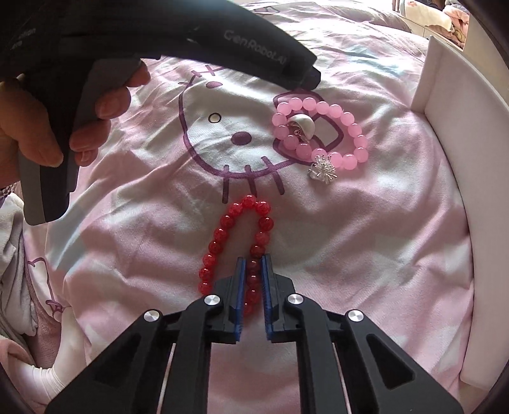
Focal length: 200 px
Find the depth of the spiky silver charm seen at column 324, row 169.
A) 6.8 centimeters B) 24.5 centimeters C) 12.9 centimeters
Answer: C
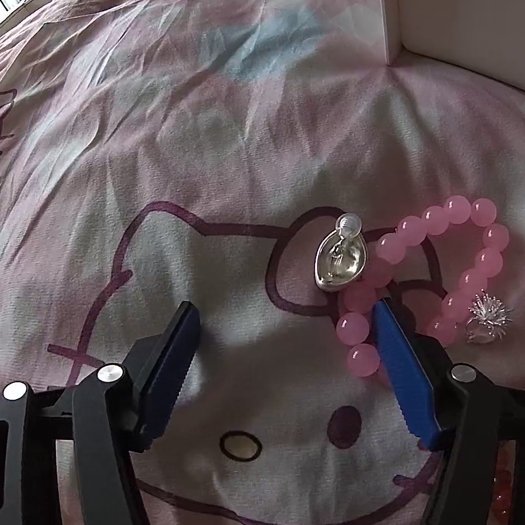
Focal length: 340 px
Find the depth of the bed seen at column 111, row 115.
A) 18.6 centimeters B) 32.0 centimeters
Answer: A
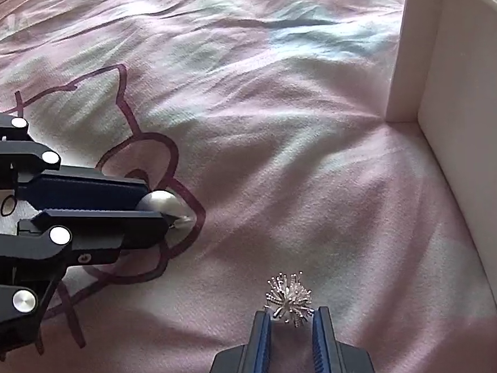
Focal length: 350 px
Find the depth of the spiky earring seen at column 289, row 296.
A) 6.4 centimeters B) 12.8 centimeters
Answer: B
